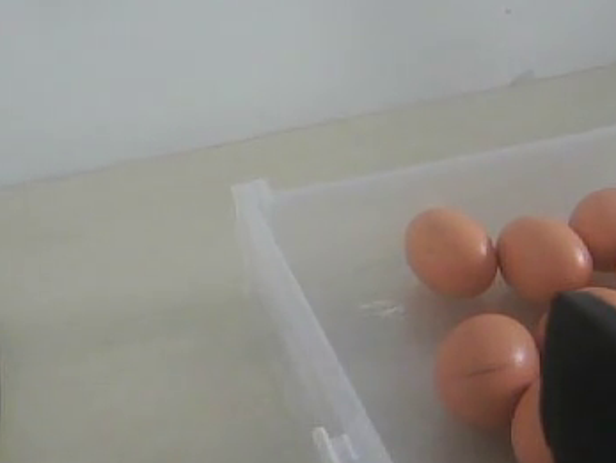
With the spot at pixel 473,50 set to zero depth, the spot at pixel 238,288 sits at -19.6 centimetres.
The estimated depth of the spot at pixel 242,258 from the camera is 51.5 centimetres.
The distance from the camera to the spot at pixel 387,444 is 38.2 centimetres.
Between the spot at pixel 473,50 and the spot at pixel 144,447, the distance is 43.4 centimetres.
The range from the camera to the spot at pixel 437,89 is 69.9 centimetres.
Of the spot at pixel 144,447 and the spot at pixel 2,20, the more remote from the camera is the spot at pixel 2,20.
